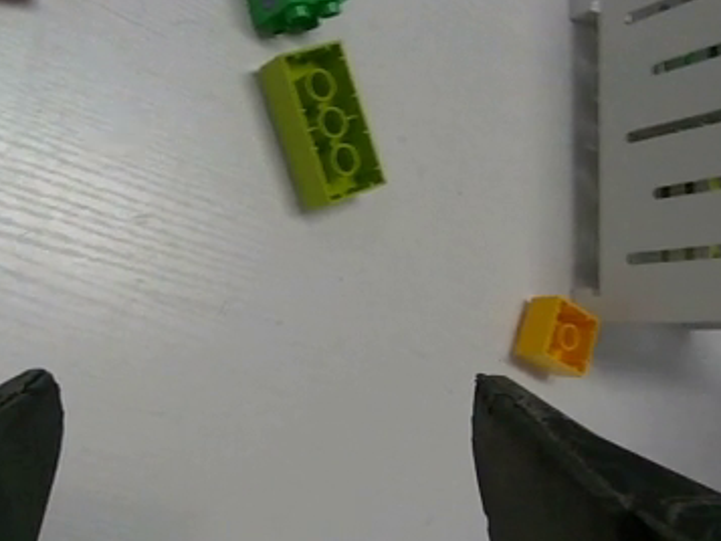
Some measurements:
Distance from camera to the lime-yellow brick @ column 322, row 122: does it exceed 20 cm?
Yes
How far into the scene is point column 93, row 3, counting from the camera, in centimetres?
Somewhere near 29.9 cm.
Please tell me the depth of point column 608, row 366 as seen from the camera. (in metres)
0.453 m.
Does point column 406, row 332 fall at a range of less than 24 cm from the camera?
No
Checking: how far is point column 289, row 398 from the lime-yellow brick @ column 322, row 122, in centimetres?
Approximately 11.7 cm.
